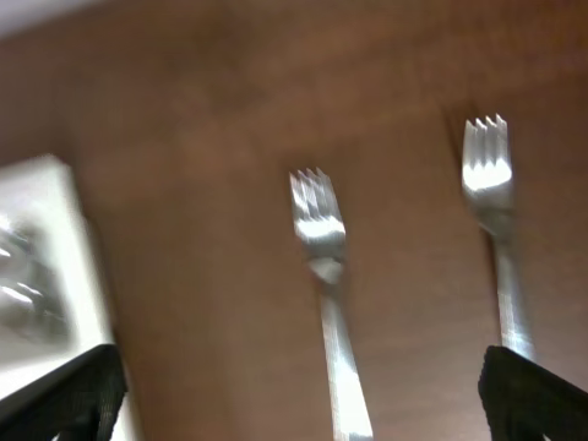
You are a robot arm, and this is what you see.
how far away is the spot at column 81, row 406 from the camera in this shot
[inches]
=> Roughly 3.1 in.
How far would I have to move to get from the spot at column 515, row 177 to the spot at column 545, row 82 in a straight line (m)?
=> Roughly 0.061 m.
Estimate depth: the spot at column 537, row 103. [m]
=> Roughly 0.242 m.
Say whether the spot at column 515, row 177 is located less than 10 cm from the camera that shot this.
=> Nope.
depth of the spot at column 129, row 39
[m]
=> Roughly 0.282 m.
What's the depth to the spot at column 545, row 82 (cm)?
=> Roughly 24.1 cm.
